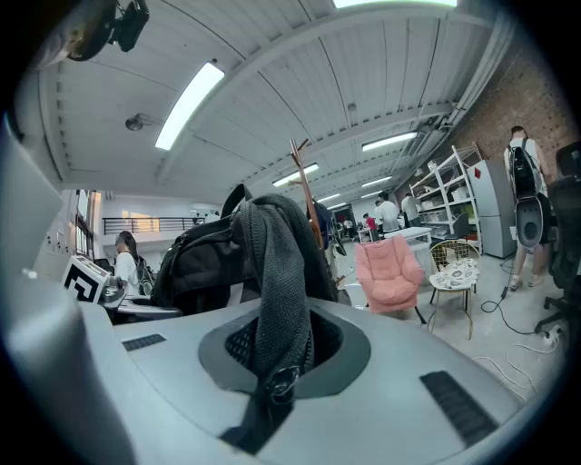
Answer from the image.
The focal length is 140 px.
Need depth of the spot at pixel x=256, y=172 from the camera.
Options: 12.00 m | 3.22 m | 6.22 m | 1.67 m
3.22 m
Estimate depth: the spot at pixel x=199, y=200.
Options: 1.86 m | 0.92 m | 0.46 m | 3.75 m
3.75 m
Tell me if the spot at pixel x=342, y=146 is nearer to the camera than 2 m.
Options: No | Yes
No
